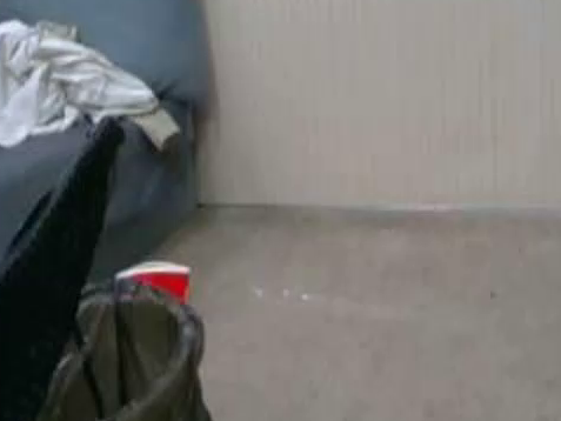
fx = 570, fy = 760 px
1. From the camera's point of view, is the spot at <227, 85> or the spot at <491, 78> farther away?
spot at <227, 85>
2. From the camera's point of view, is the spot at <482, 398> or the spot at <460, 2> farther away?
spot at <460, 2>
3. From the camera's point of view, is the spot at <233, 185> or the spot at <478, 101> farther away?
spot at <233, 185>
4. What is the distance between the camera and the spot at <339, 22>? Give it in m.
1.51
